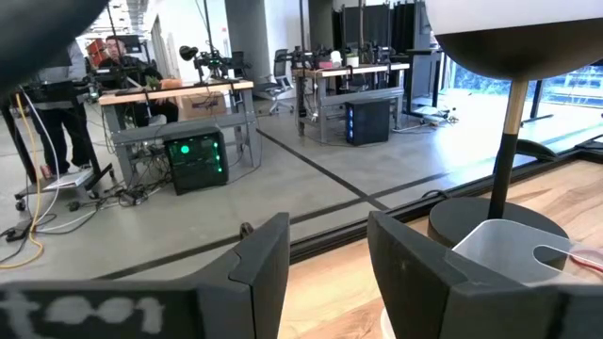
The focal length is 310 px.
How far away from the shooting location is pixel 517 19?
0.774 ft

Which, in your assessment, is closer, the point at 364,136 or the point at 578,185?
the point at 578,185

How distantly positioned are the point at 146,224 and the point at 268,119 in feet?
10.60

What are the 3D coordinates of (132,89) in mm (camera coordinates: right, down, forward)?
(-1410, -681, 2496)

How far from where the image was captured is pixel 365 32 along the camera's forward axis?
358.2 centimetres

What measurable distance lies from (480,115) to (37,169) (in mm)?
5267

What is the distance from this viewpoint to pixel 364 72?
3.33m

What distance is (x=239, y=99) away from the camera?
3.03m

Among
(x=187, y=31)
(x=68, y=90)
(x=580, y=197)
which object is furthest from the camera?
(x=187, y=31)

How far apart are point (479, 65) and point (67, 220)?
2807 millimetres

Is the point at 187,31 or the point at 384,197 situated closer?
the point at 384,197

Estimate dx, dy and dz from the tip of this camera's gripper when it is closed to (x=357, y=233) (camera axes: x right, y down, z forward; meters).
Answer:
(0.063, 0.063, 0.304)

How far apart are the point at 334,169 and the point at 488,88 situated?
351.8cm

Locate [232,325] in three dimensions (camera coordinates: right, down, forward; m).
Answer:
(-0.011, 0.023, 0.045)

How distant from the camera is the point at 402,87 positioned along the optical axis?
3858 mm

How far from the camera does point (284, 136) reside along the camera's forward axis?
4195 millimetres

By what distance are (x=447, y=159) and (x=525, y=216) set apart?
2.88m

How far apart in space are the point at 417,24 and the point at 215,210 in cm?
347.2

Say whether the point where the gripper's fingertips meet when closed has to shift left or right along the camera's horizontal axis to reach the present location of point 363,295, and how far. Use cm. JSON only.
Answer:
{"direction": "right", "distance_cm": 5.3}

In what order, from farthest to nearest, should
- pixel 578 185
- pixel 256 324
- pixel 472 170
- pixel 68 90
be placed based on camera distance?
1. pixel 472 170
2. pixel 68 90
3. pixel 578 185
4. pixel 256 324

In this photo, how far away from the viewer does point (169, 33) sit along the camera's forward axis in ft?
10.92

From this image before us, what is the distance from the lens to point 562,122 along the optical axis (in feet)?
10.87

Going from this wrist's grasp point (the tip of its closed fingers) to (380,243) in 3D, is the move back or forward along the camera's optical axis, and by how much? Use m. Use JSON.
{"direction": "back", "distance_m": 0.018}

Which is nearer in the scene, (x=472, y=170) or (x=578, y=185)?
(x=578, y=185)

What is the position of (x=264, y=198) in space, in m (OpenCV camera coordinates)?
(-0.320, 0.210, 2.498)

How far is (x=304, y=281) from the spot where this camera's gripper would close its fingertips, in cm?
25.6

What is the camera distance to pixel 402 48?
13.171 feet
